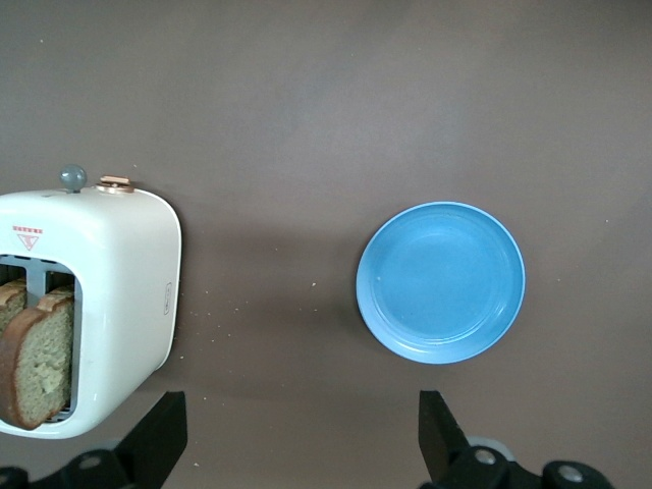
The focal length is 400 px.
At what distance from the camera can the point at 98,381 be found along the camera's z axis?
348 millimetres

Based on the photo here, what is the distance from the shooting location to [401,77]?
45.0 centimetres

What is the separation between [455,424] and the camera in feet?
0.397

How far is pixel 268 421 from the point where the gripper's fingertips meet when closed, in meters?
0.406

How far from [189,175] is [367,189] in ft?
0.698

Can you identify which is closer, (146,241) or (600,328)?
(146,241)

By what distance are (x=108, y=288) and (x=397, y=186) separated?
0.321 metres

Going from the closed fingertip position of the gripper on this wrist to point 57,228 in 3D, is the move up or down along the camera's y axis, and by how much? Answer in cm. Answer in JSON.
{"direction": "up", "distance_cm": 7.9}

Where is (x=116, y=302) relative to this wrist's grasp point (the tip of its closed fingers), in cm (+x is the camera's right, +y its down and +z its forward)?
(-17.7, -1.5, 18.1)

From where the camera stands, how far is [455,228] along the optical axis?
0.471 m

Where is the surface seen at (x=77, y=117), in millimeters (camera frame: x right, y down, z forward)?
(-297, -155, 462)

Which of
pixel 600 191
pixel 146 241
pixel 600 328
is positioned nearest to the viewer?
pixel 146 241

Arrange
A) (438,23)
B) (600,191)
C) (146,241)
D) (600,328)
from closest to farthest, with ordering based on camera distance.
(146,241) < (438,23) < (600,191) < (600,328)

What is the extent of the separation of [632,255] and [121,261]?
571 millimetres

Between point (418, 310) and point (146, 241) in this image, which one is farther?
point (418, 310)

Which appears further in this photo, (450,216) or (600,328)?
(600,328)

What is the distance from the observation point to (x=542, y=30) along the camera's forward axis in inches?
17.27

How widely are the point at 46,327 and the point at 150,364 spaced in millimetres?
142

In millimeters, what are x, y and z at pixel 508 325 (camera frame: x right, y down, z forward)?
(216, 92, 472)

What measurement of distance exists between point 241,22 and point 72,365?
1.286ft

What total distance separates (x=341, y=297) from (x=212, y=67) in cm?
31.2

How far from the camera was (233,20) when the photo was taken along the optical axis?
442 millimetres

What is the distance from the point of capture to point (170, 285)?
457mm

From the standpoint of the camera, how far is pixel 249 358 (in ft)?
1.678

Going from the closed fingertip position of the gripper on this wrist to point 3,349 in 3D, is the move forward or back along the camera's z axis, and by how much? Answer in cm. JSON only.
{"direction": "forward", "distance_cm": 12.7}

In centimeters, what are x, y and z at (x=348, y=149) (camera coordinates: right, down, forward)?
(2.3, -11.7, 46.4)

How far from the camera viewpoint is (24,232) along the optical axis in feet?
1.050
